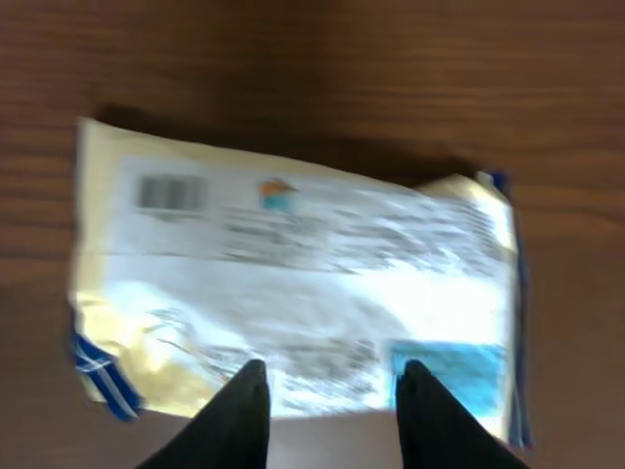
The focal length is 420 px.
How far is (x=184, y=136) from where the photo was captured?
0.209 metres

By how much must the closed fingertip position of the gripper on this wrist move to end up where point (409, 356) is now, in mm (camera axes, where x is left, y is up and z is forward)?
(-42, -22, 97)

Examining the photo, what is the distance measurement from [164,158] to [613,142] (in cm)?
25.2

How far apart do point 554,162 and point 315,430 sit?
0.662ft

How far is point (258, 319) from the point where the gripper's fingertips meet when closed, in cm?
8.7

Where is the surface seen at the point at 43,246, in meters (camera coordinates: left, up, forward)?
(0.126, -0.006, 0.202)

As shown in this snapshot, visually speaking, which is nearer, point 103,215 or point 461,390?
point 103,215

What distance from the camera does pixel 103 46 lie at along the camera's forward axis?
203 mm

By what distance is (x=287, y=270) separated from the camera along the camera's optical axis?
0.178 meters

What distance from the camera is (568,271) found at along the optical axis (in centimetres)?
24.2

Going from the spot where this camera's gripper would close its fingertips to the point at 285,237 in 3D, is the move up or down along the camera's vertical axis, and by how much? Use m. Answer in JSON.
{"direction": "up", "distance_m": 0.032}

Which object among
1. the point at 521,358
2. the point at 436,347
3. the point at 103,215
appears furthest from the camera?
the point at 521,358

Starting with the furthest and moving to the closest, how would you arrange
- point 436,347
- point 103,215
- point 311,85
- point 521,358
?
point 521,358
point 311,85
point 436,347
point 103,215

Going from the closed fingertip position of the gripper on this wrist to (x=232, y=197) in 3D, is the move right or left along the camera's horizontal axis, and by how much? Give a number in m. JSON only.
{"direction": "left", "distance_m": 0.036}

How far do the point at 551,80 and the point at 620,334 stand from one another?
15.9cm

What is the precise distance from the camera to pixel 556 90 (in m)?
0.238

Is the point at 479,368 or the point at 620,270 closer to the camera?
the point at 479,368

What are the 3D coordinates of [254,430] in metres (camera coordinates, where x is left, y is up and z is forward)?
(0.012, -0.040, 0.086)

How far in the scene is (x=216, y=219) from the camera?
6.78 inches

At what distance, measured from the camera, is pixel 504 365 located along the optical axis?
0.201 meters

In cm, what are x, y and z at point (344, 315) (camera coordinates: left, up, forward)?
(-1.4, -3.6, 18.5)

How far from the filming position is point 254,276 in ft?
0.578

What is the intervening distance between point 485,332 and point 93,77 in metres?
0.221

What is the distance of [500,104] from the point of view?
233 millimetres

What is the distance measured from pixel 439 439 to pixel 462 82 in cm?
21.2

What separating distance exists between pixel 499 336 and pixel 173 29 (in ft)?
0.710
